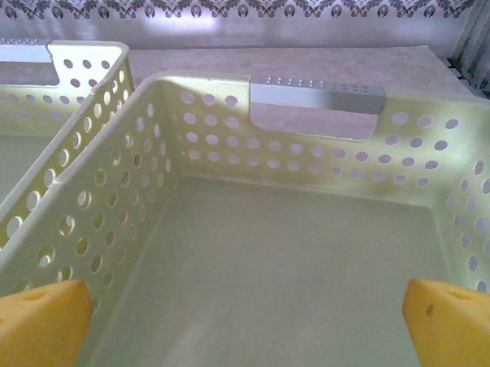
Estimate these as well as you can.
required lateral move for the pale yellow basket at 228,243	left
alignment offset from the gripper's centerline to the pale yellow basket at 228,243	1 cm left, 6 cm down
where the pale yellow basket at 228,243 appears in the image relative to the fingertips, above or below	above
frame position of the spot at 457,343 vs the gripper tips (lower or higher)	lower
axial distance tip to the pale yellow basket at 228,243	10 cm
